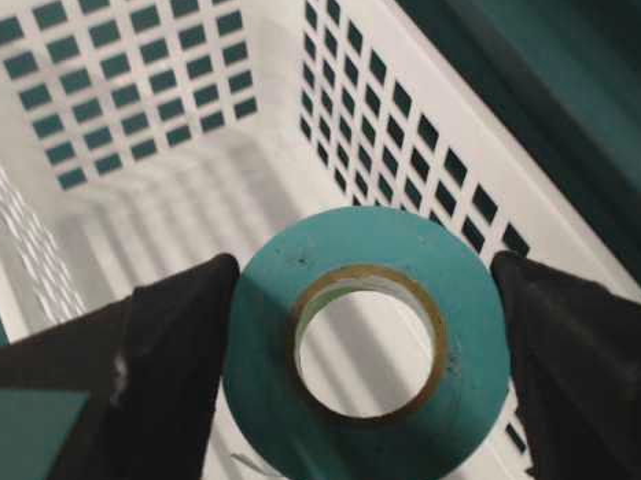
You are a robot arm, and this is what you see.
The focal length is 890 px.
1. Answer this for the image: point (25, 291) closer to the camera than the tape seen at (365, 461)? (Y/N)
N
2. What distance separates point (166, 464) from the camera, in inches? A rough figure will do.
Around 5 inches.
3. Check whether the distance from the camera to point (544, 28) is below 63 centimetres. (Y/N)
Y
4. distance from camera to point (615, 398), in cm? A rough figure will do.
That's 10 centimetres.
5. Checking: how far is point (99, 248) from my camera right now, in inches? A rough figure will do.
Estimated at 15 inches.
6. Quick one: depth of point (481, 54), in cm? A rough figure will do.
42 centimetres.
